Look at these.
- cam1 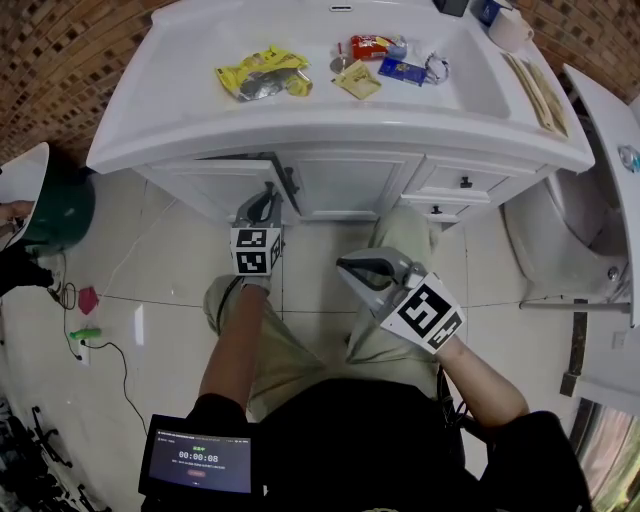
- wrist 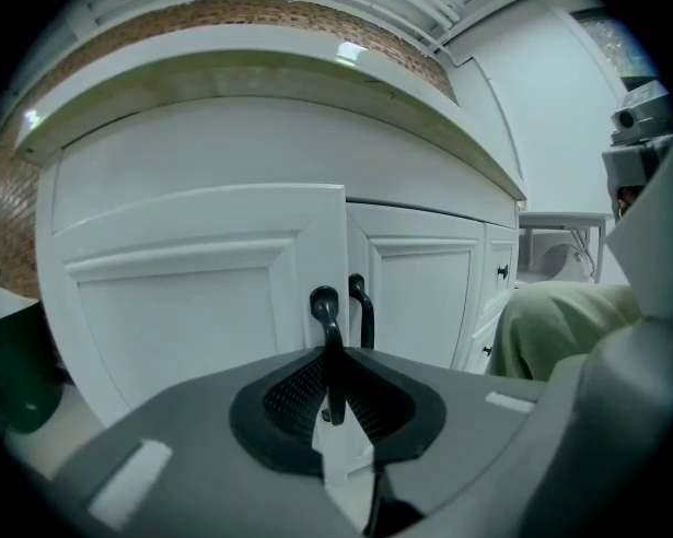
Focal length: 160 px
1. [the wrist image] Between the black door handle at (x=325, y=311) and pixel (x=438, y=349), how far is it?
22.6 cm
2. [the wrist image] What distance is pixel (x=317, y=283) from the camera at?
13.3 cm
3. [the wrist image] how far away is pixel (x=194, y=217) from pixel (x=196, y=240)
1.9 cm
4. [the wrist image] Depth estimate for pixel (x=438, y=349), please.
22.8 cm
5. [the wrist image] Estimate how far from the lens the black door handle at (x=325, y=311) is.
12.2 cm
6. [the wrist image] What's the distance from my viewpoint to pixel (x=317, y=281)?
13.3 cm
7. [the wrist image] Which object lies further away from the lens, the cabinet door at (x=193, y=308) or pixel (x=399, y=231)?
pixel (x=399, y=231)
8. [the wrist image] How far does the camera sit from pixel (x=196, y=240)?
10.8 cm
